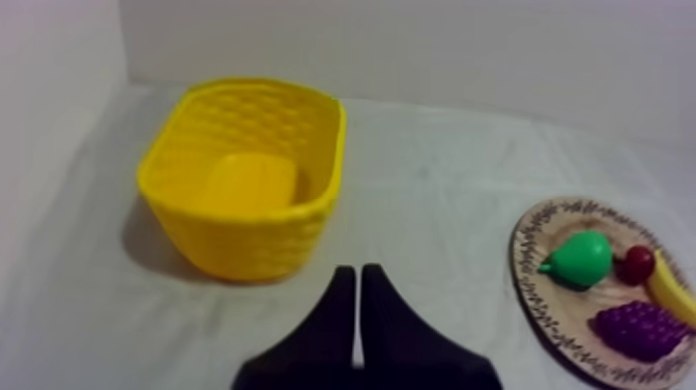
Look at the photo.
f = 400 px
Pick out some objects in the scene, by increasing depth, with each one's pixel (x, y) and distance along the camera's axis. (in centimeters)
1. purple toy grapes: [642, 331], 34.2 cm
2. decorated round plate: [560, 315], 40.0 cm
3. yellow toy banana: [663, 285], 41.3 cm
4. green toy pear: [585, 258], 41.4 cm
5. red toy cherry: [639, 262], 43.0 cm
6. yellow plastic basket: [212, 121], 48.8 cm

